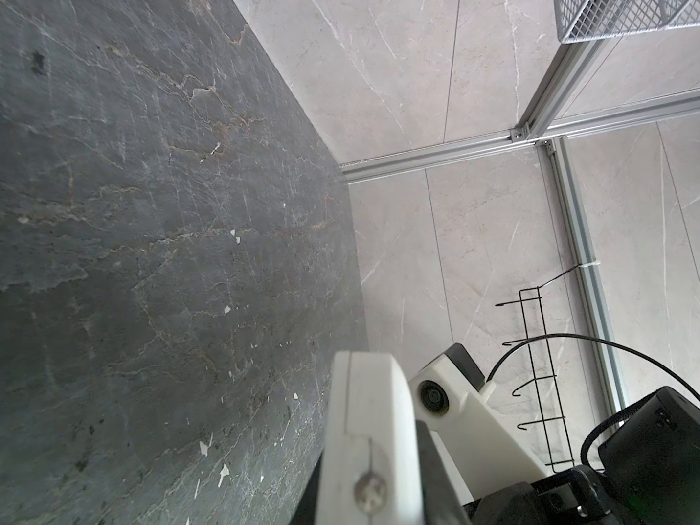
what is distance of the surface at x=578, y=498 to the camera
A: 23.6in
B: 5.8in
C: 9.3in
D: 14.8in
B

Tell me how far into the scene the surface at x=409, y=134 sits, measured from the camera.
A: 25.9in
B: 44.3in
A

How far is the surface at x=127, y=104 from where the picture was taken?
A: 6.8in
B: 4.5in
A

Tell me by how much the surface at x=575, y=425 is farther from the camera than the surface at x=68, y=400.
A: 32.3in
B: 19.8in
C: 52.5in
D: 85.3in
B

How far is the surface at x=136, y=71 from where the picture was taken?
A: 13.7in
B: 7.2in
B

How far do you reckon the surface at x=633, y=452 is from the surface at x=409, y=134?
A: 15.0in
B: 23.8in
B

